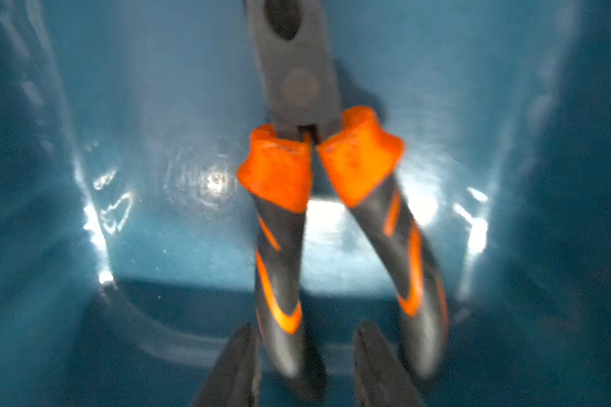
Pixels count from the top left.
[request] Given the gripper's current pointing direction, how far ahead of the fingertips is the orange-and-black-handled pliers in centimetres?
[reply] 0.7 cm
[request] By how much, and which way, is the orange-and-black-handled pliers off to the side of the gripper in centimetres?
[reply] Right by 1.5 cm
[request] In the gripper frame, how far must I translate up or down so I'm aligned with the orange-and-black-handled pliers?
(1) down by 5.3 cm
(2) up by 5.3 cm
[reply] 2
